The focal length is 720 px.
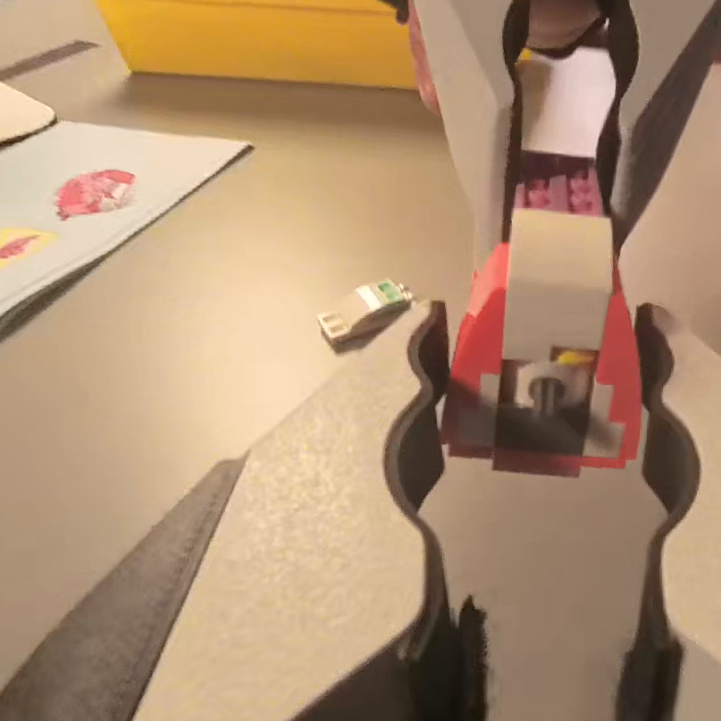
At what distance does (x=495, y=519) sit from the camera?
0.212 metres

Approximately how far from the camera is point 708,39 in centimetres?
12.9

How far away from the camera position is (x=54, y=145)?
0.472 m

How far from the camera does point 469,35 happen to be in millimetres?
135

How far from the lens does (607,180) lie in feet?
0.429
